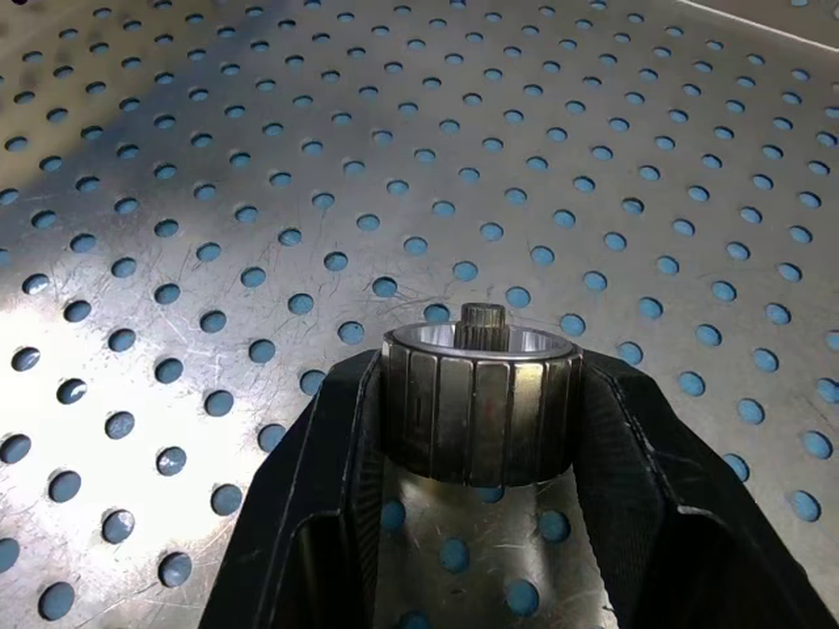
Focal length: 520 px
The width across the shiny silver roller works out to 1.3 in.
